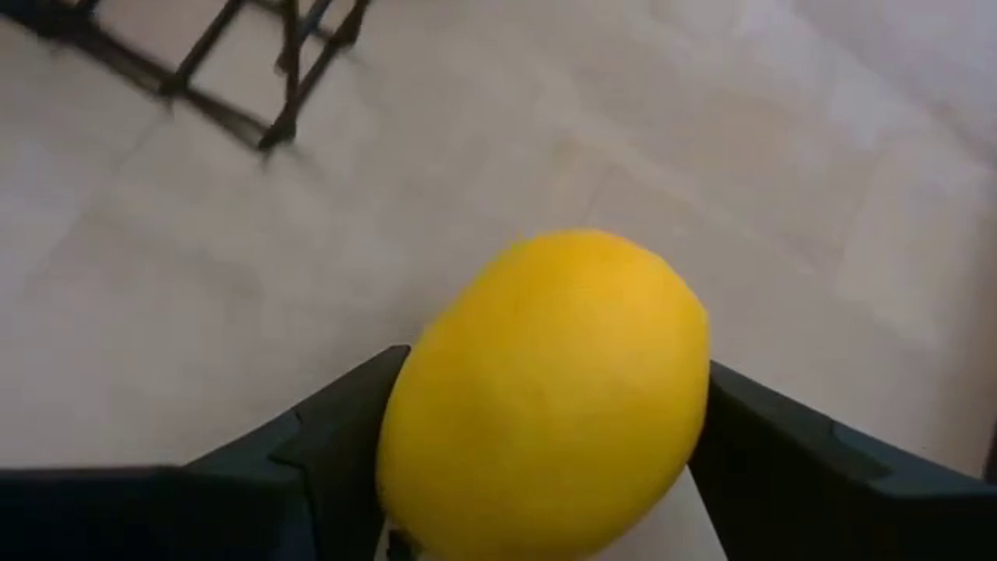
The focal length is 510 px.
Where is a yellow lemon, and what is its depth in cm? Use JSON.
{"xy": [546, 413], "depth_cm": 6.8}
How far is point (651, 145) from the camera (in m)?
0.137
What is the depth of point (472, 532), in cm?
7.1
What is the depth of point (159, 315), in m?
0.108
